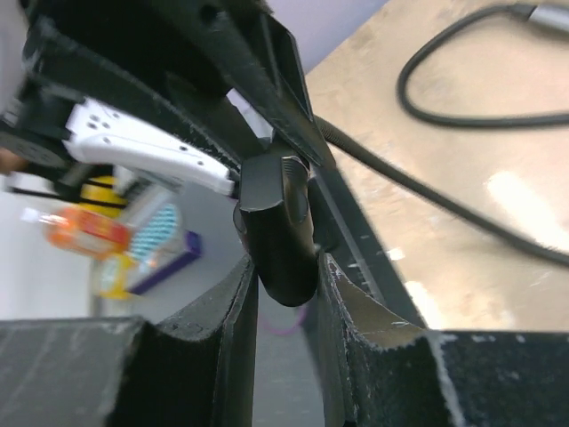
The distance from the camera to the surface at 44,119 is 38 centimetres.
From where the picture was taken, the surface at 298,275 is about 13 centimetres away.
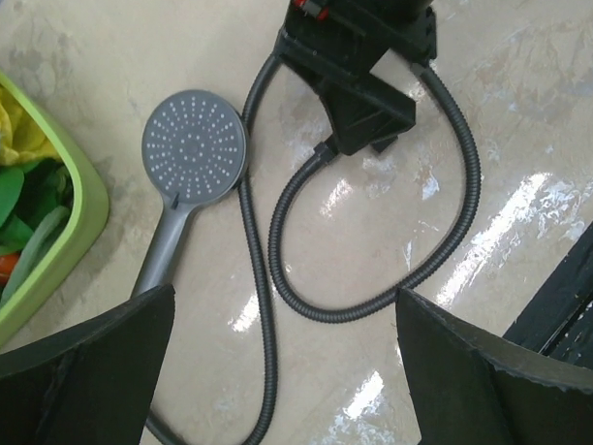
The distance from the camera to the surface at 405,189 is 38 centimetres.
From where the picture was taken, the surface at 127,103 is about 44 centimetres away.
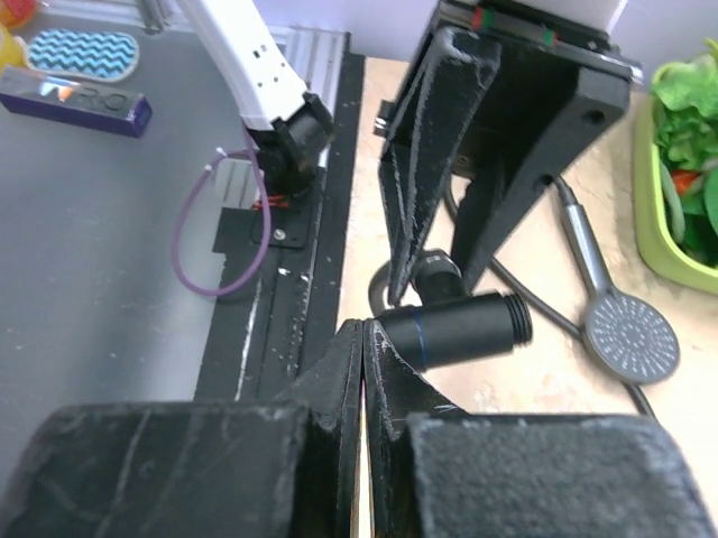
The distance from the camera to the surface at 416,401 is 8 centimetres.
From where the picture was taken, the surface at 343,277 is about 57 centimetres away.
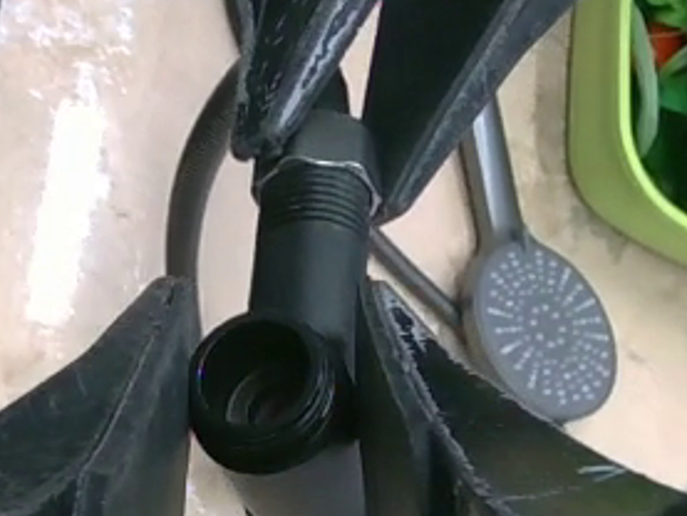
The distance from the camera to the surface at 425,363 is 11 centimetres.
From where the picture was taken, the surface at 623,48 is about 66 centimetres away.
